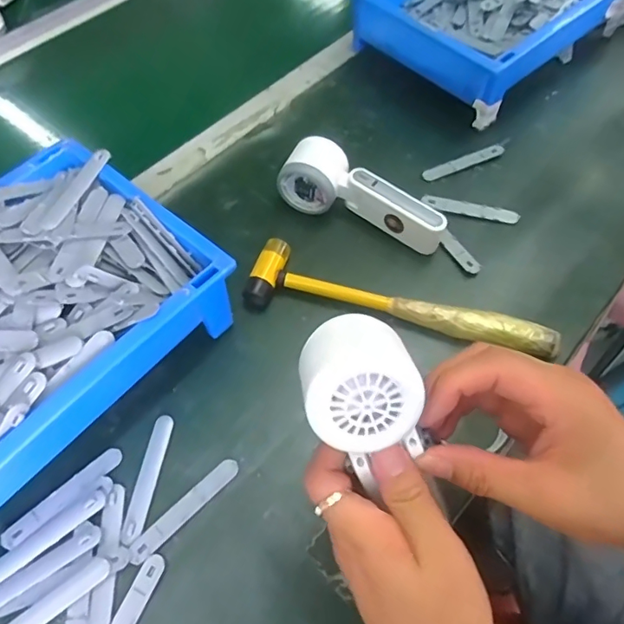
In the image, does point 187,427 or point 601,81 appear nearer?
point 187,427

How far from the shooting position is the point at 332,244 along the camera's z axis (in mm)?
501

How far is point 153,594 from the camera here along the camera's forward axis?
1.138ft

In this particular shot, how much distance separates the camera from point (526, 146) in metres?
0.56

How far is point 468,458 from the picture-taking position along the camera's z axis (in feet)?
0.86

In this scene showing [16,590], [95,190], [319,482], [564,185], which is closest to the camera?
[319,482]

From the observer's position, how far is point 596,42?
0.67 meters

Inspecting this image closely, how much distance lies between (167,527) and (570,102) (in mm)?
617

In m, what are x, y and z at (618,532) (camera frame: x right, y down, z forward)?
(0.149, 0.107, 0.246)

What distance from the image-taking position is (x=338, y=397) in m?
0.24

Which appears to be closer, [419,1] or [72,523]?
[72,523]

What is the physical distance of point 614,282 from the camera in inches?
18.42

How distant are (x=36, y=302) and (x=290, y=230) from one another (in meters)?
0.24

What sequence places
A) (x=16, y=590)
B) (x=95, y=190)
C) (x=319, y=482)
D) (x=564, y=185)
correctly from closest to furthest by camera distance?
(x=319, y=482) → (x=16, y=590) → (x=95, y=190) → (x=564, y=185)

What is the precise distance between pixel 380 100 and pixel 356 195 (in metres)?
0.17

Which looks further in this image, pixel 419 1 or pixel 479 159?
pixel 419 1

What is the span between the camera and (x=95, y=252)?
0.40 m

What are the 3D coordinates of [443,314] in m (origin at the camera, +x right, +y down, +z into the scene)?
(0.111, 0.002, 0.428)

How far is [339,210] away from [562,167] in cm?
25.8

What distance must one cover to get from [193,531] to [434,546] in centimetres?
19.3

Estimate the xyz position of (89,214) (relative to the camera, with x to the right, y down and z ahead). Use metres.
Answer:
(-0.177, -0.078, 0.404)

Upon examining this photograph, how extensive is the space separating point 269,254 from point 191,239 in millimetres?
86

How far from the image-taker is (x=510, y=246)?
0.49 meters
